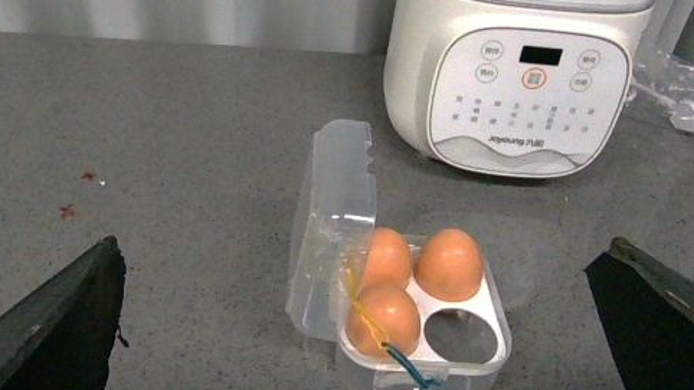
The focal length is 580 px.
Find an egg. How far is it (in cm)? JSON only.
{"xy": [448, 266], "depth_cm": 35.1}
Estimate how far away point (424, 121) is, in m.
0.480
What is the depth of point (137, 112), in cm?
59.4
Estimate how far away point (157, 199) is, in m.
0.474
